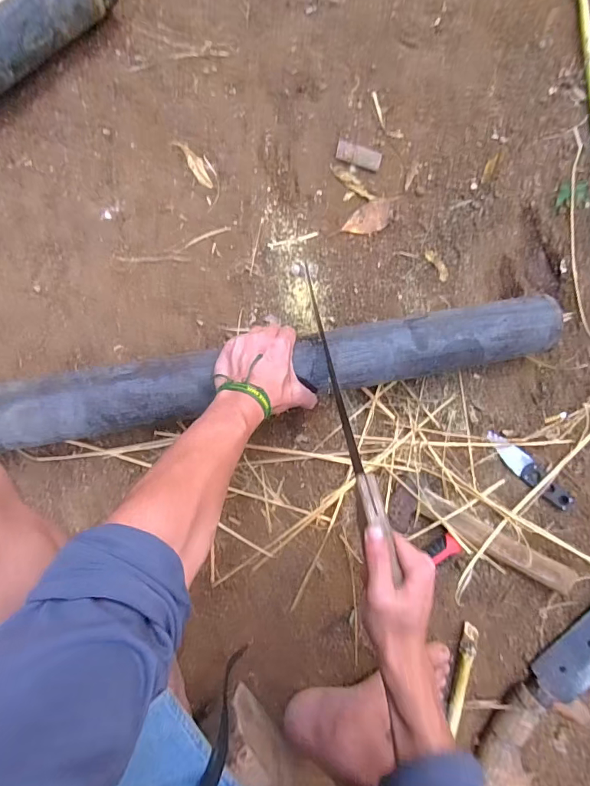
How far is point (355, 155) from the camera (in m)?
0.617
